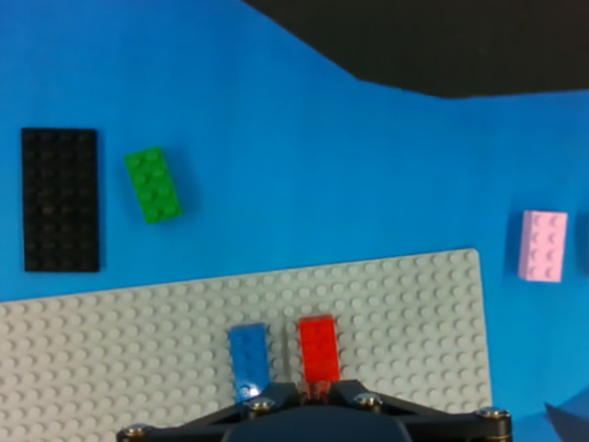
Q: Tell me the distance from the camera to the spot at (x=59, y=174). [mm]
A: 278 mm.
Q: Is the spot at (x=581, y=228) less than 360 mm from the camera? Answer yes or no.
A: Yes.
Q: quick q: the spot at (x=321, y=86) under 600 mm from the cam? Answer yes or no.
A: Yes.
